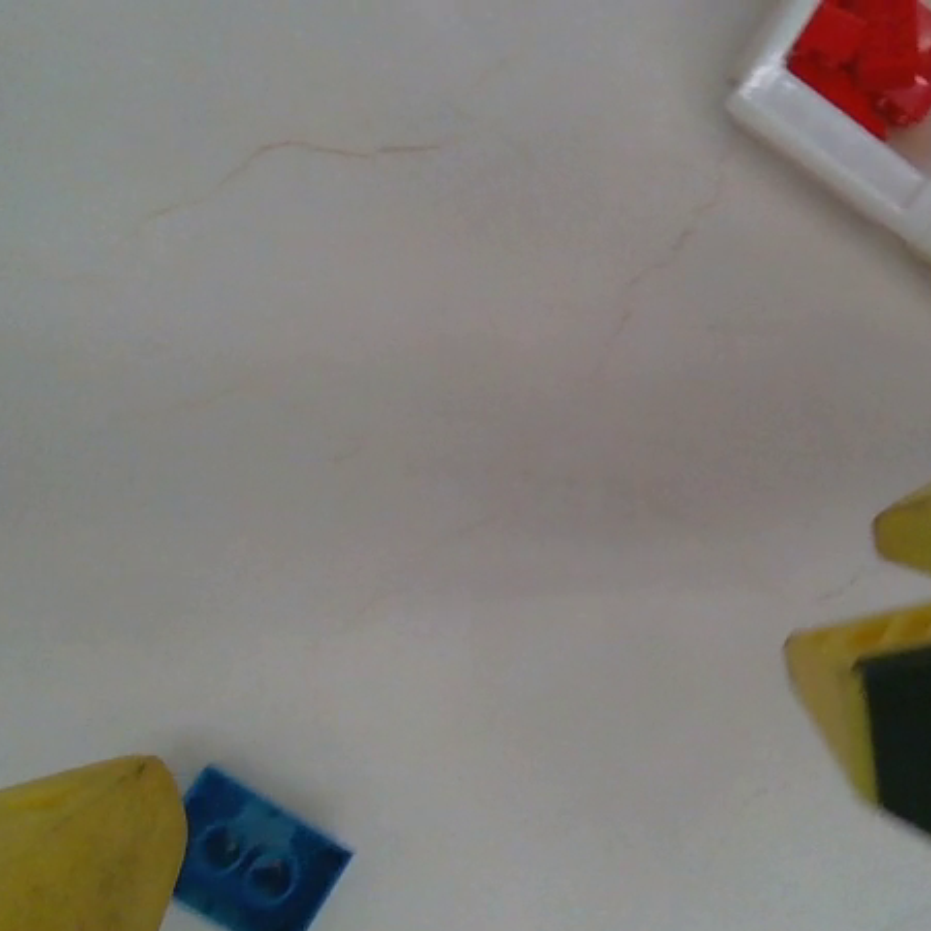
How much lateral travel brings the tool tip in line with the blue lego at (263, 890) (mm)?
84 mm left or so.
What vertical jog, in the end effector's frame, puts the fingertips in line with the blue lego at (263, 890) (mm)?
Go 117 mm down.
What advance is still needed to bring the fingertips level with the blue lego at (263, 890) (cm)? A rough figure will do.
Roughly 8 cm.
